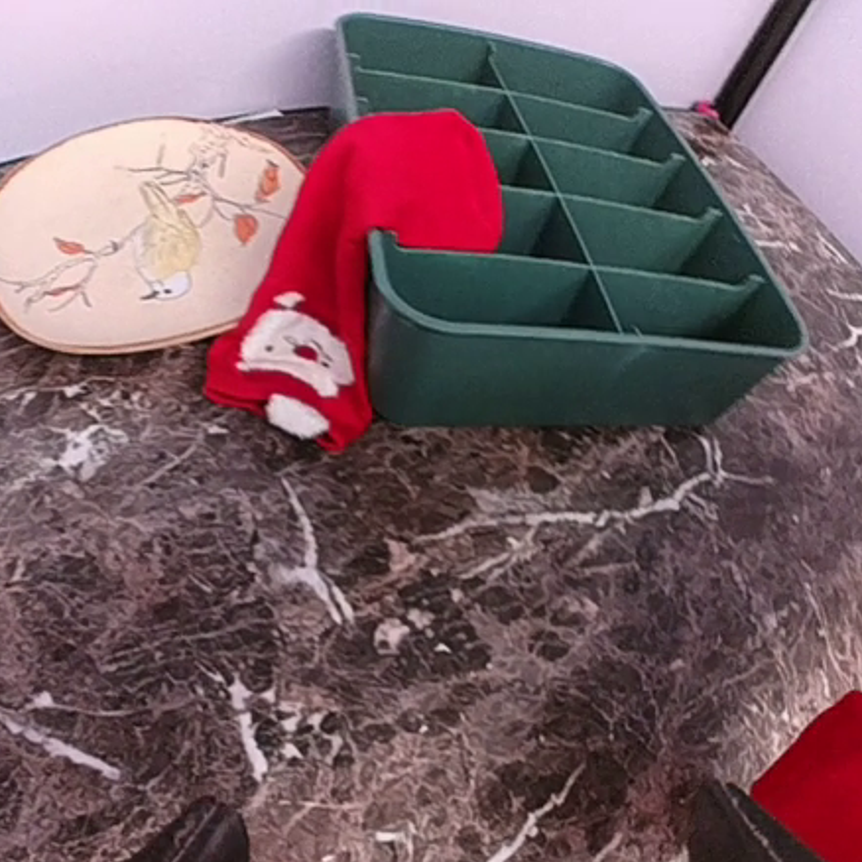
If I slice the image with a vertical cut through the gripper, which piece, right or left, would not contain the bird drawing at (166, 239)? Right
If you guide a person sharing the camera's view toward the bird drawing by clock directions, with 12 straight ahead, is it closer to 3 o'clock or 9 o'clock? 9 o'clock
